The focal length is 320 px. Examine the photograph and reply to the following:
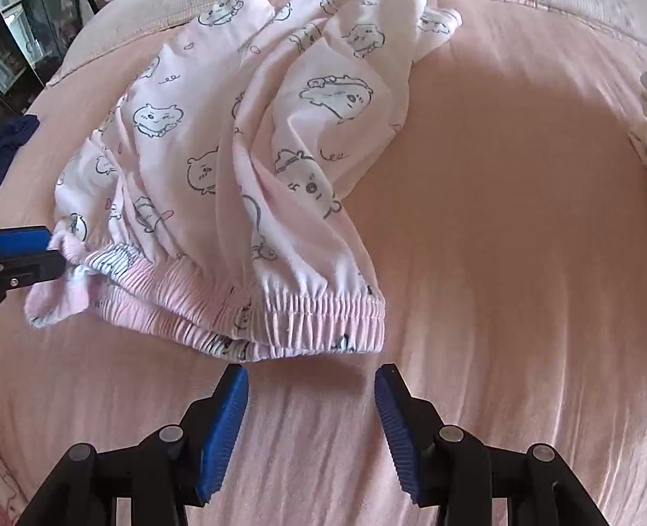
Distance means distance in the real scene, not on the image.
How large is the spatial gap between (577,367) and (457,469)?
0.334ft

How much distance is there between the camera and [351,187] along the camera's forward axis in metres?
0.168

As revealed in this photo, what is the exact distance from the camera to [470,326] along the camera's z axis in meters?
0.130

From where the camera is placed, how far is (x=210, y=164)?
0.567 ft

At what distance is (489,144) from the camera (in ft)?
0.540

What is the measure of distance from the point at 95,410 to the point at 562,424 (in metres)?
0.255

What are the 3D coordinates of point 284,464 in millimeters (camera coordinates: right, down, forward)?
(-17, 88, 122)

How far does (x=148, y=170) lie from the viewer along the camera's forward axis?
0.176m

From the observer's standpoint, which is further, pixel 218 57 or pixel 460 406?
pixel 218 57

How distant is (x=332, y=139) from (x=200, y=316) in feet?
0.367

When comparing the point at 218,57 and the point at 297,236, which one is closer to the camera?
the point at 297,236

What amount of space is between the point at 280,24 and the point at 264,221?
7.92 inches

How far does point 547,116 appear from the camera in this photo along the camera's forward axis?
16.6 cm

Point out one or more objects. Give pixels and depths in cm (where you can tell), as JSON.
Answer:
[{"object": "pink pyjama trousers", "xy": [230, 174]}, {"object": "bed", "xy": [497, 290], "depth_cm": 13.3}]

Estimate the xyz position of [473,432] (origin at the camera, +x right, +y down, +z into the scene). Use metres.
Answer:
(0.064, 0.070, 0.112)

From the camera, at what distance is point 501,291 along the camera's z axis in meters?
0.133

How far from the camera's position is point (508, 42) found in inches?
8.09
